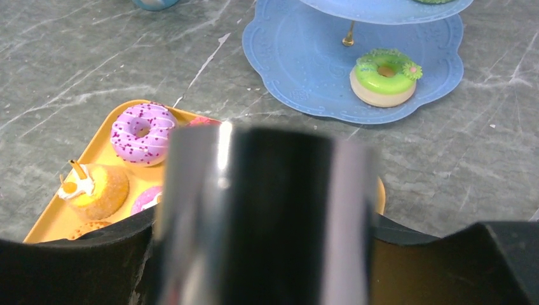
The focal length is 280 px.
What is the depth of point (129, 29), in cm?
38.5
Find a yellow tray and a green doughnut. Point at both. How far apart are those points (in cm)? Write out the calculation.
Yellow tray: at (58, 222), depth ≈ 27.2 cm
Green doughnut: at (382, 58), depth ≈ 29.8 cm
Difference across the image ≈ 37.4 cm
Depth difference = 29.8 − 27.2 = 2.6 cm
Distance = √(difference across the image² + depth difference²) = √(37.4² + 2.6²) = 37.5 cm
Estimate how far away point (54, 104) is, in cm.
33.7
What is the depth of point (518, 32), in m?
0.348
